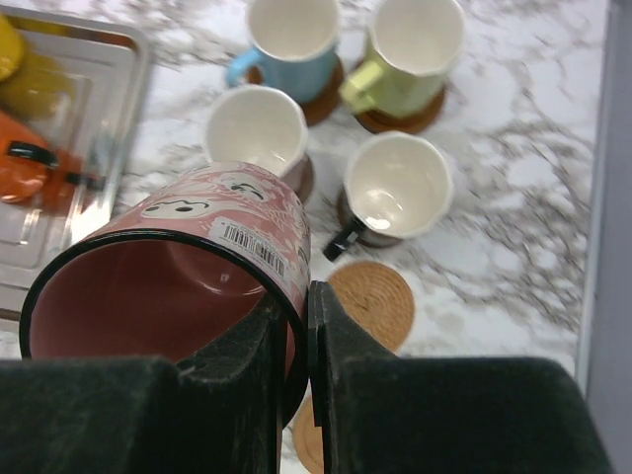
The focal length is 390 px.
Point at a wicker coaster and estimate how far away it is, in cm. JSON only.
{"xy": [317, 109], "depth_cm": 42.7}
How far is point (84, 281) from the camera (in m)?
0.129
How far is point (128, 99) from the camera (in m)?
0.432
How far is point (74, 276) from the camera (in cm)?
12.2
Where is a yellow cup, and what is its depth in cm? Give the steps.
Location: (416, 39)
Opposite edges: (367, 40), (447, 75)
Size in the image = sqrt((447 - 367)^2 + (75 - 40)^2) = 87 px
Physical size ≈ 7.3 cm
Distance = focal length * physical size / size in the image = 390 * 7.3 / 87 = 32.7 cm
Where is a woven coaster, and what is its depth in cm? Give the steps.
Location: (373, 295)
Opposite edges: (345, 266), (410, 330)
Size in the image = sqrt((410 - 345)^2 + (330 - 266)^2) = 91 px
Physical size ≈ 9.3 cm
Distance = focal length * physical size / size in the image = 390 * 9.3 / 91 = 39.9 cm
